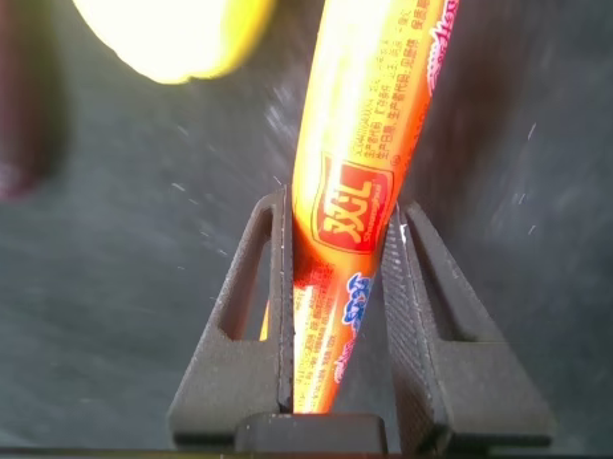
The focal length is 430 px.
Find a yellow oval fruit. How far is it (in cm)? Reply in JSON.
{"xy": [179, 27], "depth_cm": 13.4}
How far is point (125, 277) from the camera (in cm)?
24.5
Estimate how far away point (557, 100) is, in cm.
15.1
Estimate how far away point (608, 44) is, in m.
0.14
